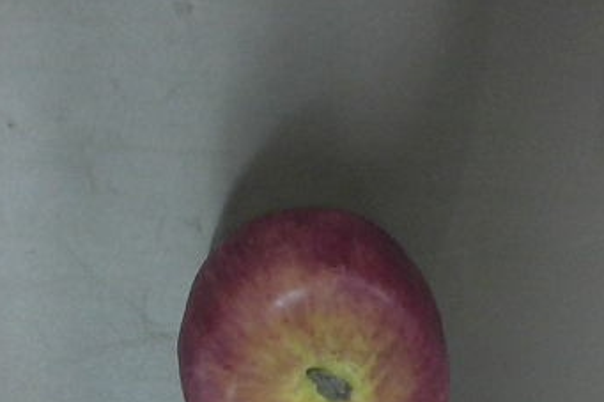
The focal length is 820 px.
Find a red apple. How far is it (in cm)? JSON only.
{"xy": [312, 333], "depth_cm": 20.0}
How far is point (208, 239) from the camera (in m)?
0.255
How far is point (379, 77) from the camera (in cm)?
23.9
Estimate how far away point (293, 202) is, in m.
0.251
